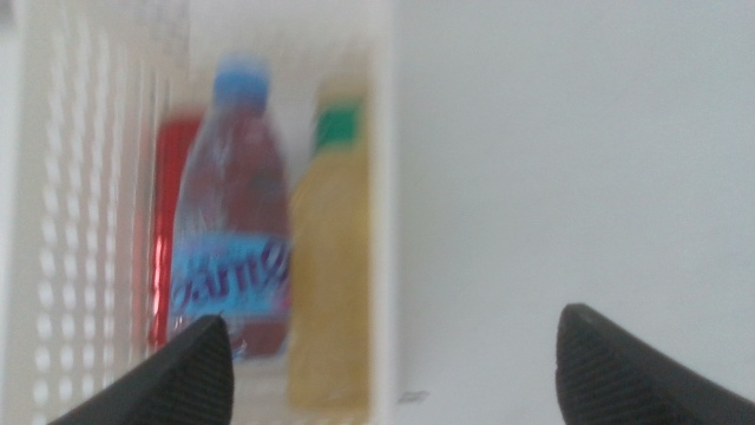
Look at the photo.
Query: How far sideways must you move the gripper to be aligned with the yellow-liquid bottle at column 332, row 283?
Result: Left: 2.7cm
